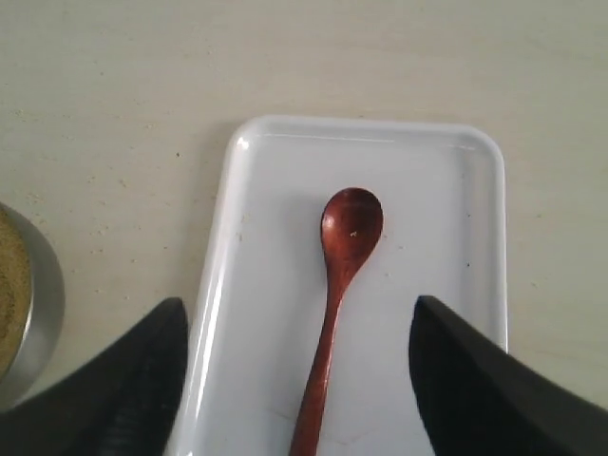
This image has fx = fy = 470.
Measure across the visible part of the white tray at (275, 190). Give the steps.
Real size ≈ 19.8 cm
Edge pixels: (201, 284), (506, 300)
Size in the image = sqrt((506 - 201)^2 + (300 - 284)^2) = 305 px
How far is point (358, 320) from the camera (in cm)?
30.5
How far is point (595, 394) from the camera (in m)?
0.278
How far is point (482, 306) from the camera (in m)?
0.301
